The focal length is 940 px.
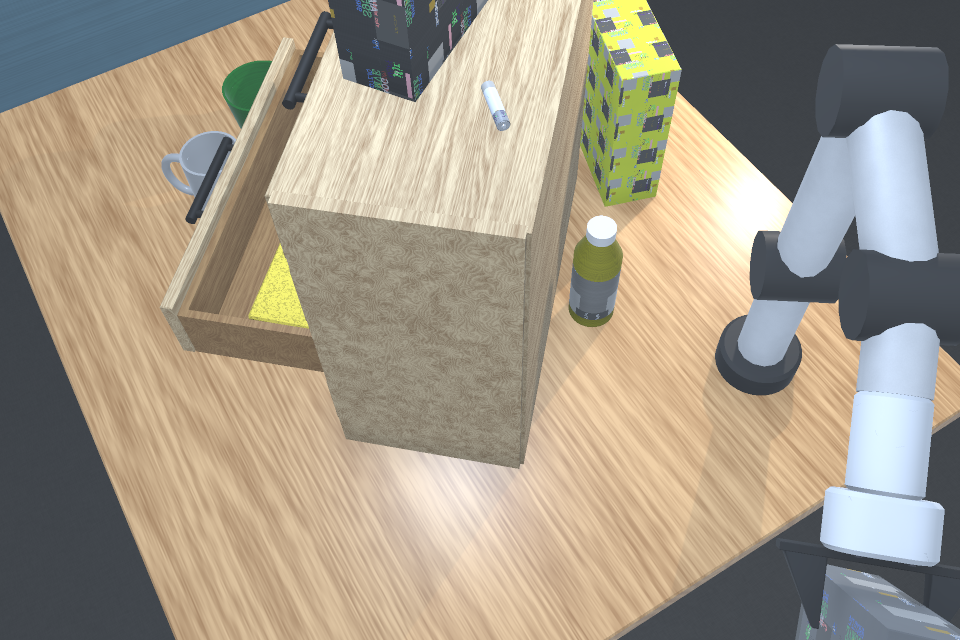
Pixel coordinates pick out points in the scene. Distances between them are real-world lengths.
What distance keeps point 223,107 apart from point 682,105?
608mm

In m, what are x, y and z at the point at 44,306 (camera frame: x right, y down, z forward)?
(-0.502, -0.016, 1.079)

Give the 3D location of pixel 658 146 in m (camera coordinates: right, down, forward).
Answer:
(0.204, -0.198, 1.068)

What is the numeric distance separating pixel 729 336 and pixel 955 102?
1.917m

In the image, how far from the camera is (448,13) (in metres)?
0.706

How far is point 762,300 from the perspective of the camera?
35.42 inches

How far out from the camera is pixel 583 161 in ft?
3.872

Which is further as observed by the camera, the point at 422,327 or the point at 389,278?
the point at 422,327

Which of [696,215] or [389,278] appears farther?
[696,215]

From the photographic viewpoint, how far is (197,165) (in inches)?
43.71

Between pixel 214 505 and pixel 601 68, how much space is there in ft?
2.031

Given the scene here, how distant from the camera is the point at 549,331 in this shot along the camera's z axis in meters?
1.044

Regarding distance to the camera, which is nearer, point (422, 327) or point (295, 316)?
point (422, 327)

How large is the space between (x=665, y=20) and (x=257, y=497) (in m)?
2.194

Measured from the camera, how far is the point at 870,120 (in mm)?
653

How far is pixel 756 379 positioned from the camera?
0.967 meters

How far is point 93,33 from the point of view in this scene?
4.382 feet

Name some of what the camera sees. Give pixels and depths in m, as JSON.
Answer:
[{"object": "battery", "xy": [495, 106], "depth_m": 0.691}, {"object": "box", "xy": [627, 100], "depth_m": 0.995}]
